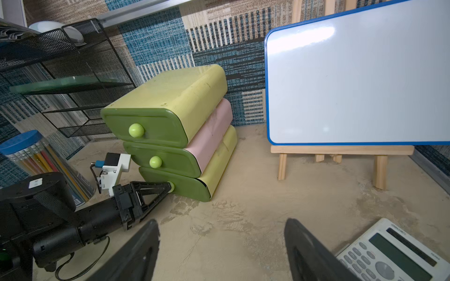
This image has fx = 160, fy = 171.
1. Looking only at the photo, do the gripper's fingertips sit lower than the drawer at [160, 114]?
yes
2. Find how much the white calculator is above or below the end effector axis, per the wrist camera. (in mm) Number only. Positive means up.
-153
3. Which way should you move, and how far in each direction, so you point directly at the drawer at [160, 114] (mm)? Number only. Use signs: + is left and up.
100, 9
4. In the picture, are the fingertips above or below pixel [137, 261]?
above
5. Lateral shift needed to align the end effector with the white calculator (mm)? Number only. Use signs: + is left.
-233
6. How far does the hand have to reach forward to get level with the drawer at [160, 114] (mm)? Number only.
175
